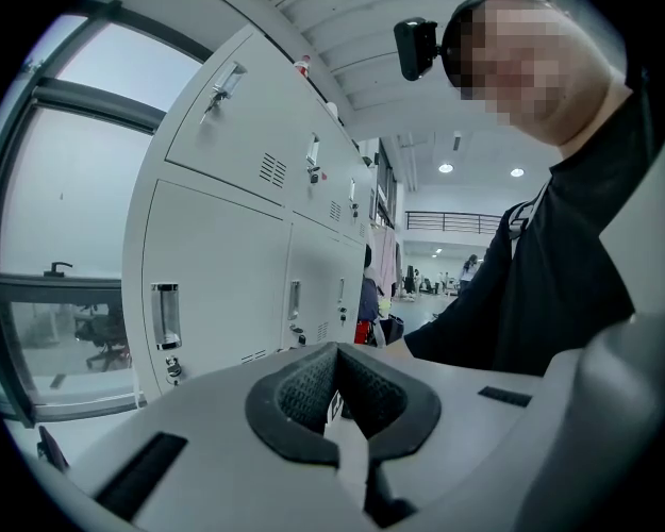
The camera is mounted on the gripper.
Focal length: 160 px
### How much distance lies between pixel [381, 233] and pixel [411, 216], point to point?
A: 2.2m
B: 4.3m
B

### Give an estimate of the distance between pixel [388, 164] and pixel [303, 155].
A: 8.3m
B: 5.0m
B

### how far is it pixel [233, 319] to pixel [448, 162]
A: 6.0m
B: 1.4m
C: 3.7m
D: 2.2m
A

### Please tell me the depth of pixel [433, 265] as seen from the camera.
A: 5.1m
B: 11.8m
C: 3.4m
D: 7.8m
A

